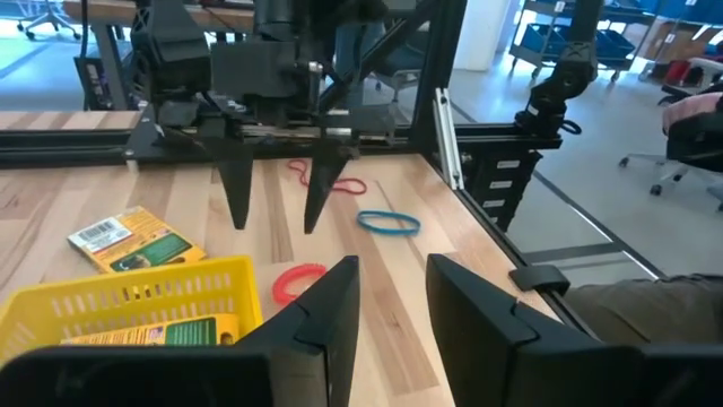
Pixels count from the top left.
From the camera's view, compared with the yellow crayon box at (211, 329), is the yellow basket at (51, 312) right or left?
left
In the image, which vertical direction moves the gripper toward the yellow crayon box at (211, 329)?
down
Gripper should back off from the yellow basket at (51, 312). Down or up in the image?
up
